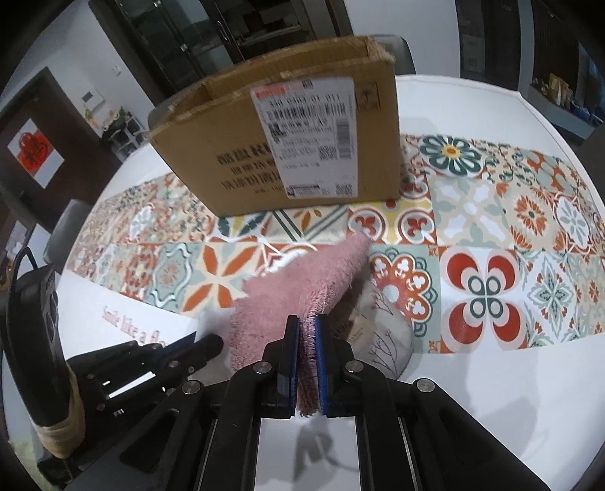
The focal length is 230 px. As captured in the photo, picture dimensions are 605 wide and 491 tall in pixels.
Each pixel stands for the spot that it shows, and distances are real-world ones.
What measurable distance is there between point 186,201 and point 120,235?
21.7 cm

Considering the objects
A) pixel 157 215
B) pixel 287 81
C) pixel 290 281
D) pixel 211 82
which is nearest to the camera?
pixel 287 81

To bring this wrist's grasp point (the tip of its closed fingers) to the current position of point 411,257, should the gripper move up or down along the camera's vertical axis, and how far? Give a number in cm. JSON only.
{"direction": "up", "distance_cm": 3.9}

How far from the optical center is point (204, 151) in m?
0.19

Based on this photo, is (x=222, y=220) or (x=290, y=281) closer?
(x=290, y=281)

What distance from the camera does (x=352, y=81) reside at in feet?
0.40

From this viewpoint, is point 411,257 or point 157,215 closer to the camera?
point 411,257

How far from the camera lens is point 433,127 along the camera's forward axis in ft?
0.90

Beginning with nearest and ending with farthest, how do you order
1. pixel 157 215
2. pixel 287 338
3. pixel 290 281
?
pixel 287 338 < pixel 290 281 < pixel 157 215

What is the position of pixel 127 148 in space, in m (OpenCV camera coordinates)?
(-1.590, -0.998, 1.449)

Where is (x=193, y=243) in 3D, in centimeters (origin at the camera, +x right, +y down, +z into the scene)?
(-15.4, -2.2, 29.3)

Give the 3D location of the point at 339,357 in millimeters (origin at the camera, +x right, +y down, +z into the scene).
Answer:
(14, 40, 90)

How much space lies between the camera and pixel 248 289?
0.21 metres

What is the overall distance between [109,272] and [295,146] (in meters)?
0.44

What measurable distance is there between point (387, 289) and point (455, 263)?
71 mm

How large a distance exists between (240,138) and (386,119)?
120 millimetres

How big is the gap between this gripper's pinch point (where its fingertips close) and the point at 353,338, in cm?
3.7

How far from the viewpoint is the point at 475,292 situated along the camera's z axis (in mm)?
163

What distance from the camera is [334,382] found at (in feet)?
0.24

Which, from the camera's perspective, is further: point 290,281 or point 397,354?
point 290,281

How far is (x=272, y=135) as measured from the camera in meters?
0.17

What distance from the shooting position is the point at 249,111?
15.0 centimetres

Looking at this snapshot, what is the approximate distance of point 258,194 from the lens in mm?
244

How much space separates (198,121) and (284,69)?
5.95 inches

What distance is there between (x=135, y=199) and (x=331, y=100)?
54.5 cm

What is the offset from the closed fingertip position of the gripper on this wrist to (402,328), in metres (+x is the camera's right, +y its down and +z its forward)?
(0.067, 0.011, 0.020)

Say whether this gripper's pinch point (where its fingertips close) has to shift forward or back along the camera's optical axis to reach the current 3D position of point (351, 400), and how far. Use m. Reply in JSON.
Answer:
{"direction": "back", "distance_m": 0.062}
